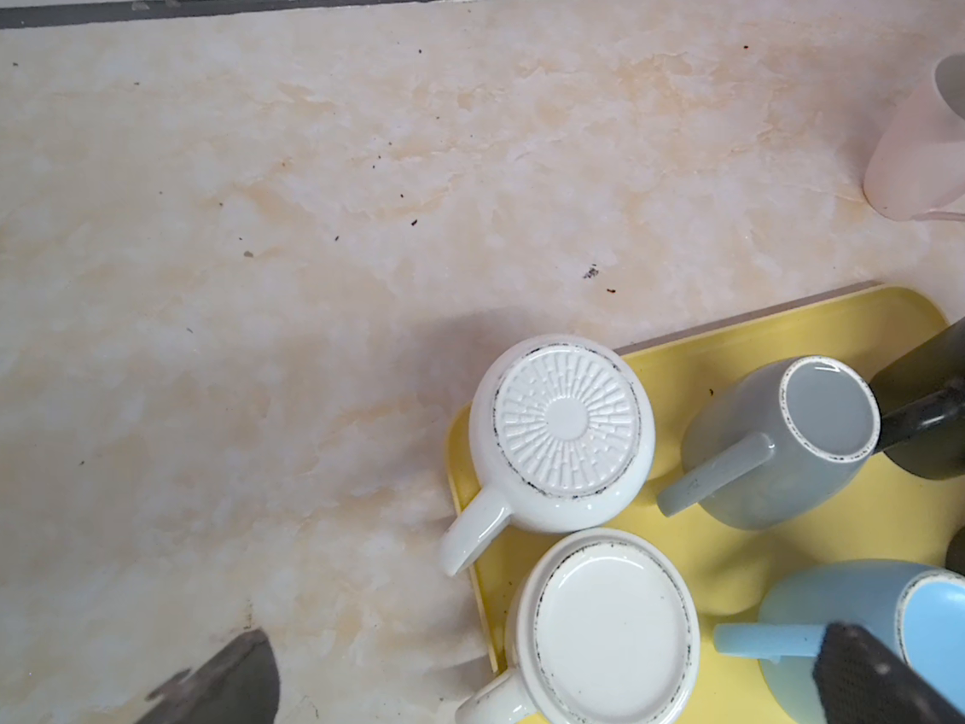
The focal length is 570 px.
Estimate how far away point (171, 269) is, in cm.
38.0
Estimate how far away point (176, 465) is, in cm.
33.1
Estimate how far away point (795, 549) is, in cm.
35.6
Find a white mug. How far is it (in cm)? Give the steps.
Pixel: (601, 637)
Opposite edges: (509, 618), (684, 706)
Size in the image = sqrt((684 - 509)**2 + (706 - 618)**2) = 196 px
Actual size ~ 8.0 cm
Distance from the camera = focal length * actual size / size in the image = 570 * 8.0 / 196 = 23.3 cm
